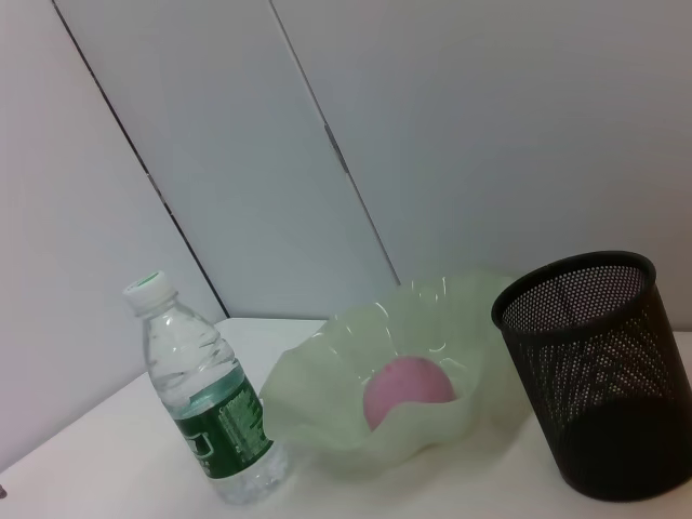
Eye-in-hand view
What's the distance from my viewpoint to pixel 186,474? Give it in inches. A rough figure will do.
About 22 inches from the camera.
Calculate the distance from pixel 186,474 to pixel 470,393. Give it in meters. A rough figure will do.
My estimate is 0.29 meters.
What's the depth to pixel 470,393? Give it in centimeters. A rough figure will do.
It's roughly 39 centimeters from the lens.
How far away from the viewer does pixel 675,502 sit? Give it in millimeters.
I'd estimate 319 millimeters.
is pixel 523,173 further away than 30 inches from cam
No.
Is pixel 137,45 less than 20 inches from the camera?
No.
